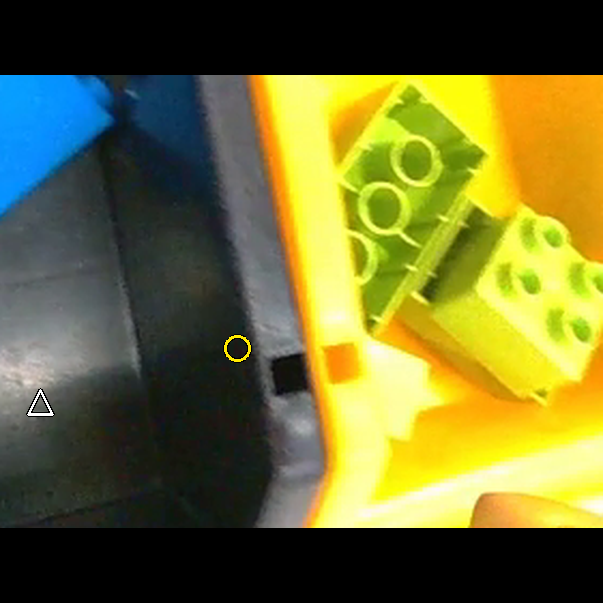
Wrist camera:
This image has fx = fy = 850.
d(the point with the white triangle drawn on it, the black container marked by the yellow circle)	75 mm
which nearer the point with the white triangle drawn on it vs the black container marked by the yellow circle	the black container marked by the yellow circle
